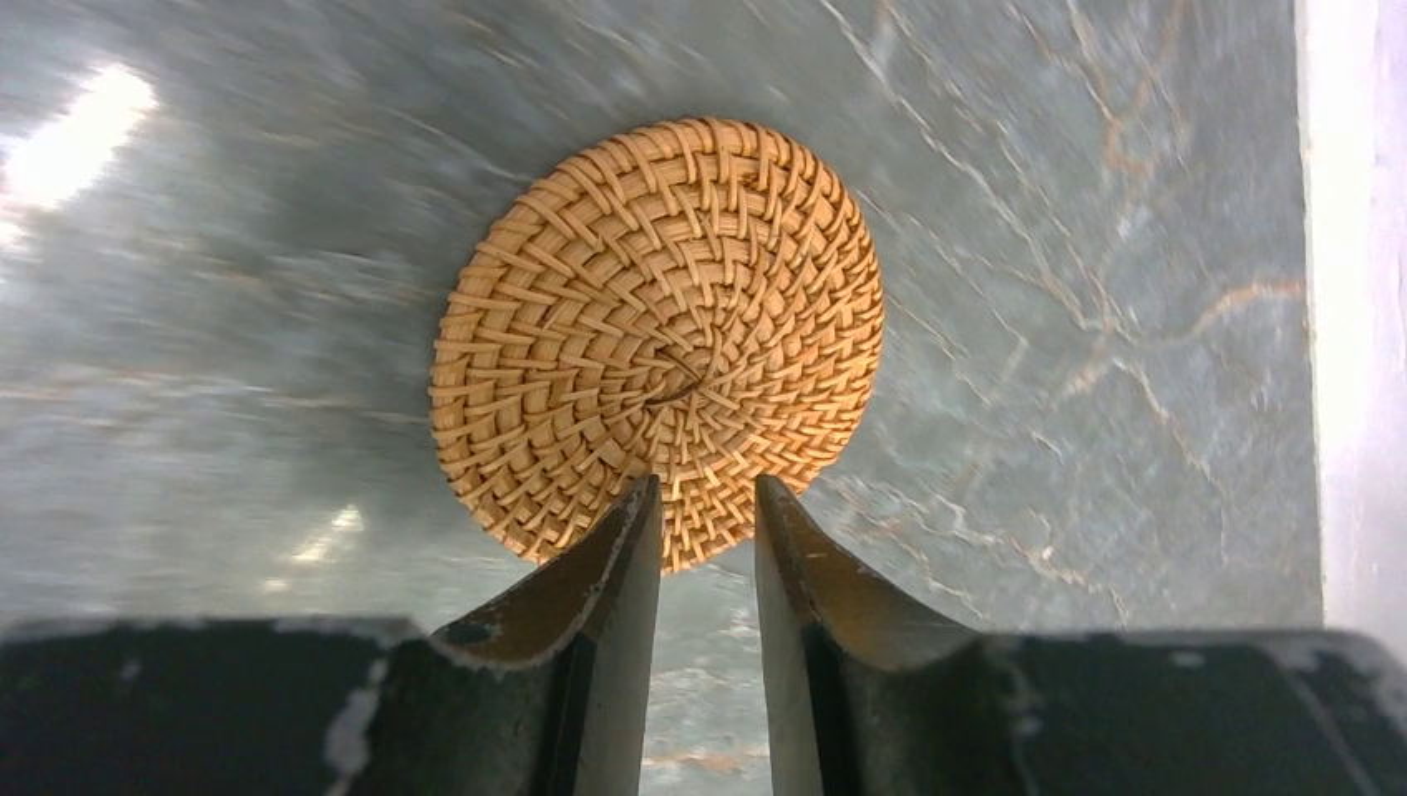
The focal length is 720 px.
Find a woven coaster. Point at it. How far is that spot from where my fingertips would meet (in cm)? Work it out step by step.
Where the fingertips would meet: pixel (705, 489), depth: about 14.9 cm
Woven coaster: pixel (657, 347), depth: about 13.6 cm
Forward = object depth - fingertip depth = 13.6 - 14.9 = -1.3 cm
Right of the fingertips: about -0.9 cm
Down from the fingertips: about -2.8 cm
Total distance = sqrt(forward^2 + right^2 + down^2) = sqrt((-1.3)^2 + (-0.9)^2 + (-2.8)^2) = 3.2 cm
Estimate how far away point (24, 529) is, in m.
0.104
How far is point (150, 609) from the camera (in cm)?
11.7
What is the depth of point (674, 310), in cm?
13.5
